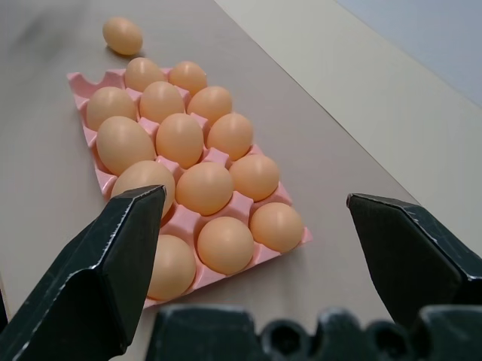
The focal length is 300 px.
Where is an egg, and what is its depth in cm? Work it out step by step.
Location: (224, 240)
Endpoints: (200, 232), (251, 257)
Size in pixels = √((251 - 200)² + (257 - 232)²) = 57 px
Physical size ≈ 3.9 cm
Distance = focal length × physical size / size in pixels = 300 × 3.9 / 57 = 20.5 cm
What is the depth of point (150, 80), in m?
0.291
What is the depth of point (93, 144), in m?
0.227
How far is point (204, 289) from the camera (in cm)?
20.9
